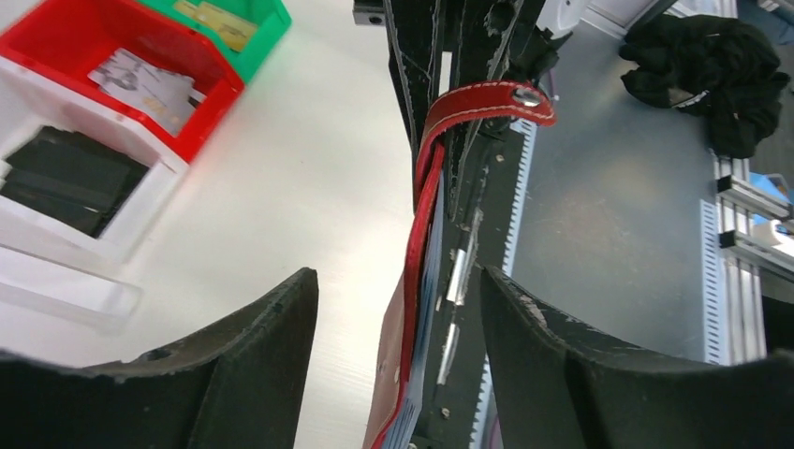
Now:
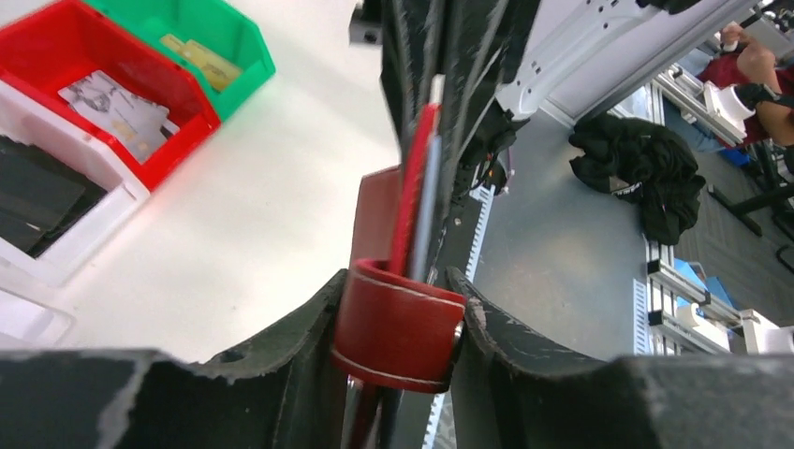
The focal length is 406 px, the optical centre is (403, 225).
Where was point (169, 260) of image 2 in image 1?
[217, 228]
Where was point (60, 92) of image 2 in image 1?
[89, 75]
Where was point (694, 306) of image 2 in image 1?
[774, 222]
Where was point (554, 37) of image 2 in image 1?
out of view
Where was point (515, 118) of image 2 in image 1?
[555, 36]
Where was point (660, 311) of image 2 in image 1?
[733, 232]
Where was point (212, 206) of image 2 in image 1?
[249, 170]
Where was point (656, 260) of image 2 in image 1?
[728, 176]
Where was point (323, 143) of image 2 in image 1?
[350, 92]
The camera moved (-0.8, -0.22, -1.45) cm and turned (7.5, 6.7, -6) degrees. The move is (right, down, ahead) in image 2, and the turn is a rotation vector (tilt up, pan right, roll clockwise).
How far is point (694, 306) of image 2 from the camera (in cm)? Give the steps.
In image 1: (774, 222)
Lens distortion: small
With the camera's turn undone = (774, 222) rotated by (-7.5, -6.7, 6) degrees = (695, 307)
Parallax in x = 695 - 694 = 1 px, too small to triangulate
Depth ≈ 80.5 cm
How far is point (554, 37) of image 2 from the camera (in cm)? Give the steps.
In image 1: out of view, so can't triangulate
Depth ≈ 47.5 cm
